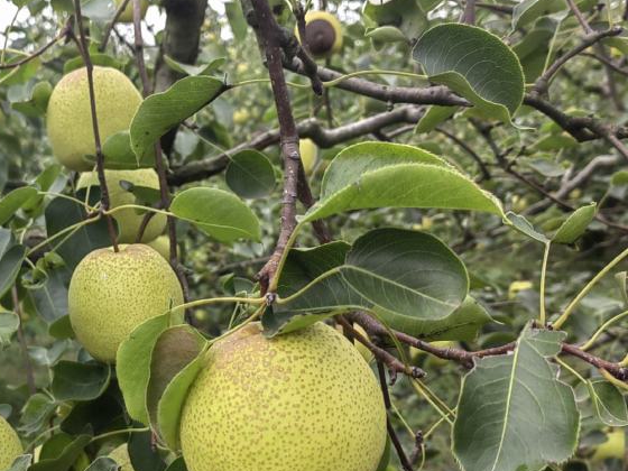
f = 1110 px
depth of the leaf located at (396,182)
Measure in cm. The leaf located at (396,182) sits about 41.4 centimetres away.
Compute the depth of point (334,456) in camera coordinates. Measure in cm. Roughly 47.3 centimetres.
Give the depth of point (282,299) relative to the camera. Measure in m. Point (282,299) sits about 0.471 metres away.
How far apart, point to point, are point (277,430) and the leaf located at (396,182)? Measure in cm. Looks like 11.9 centimetres.
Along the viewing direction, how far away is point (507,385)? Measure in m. Depth: 0.465 metres.
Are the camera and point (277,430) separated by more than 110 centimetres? no
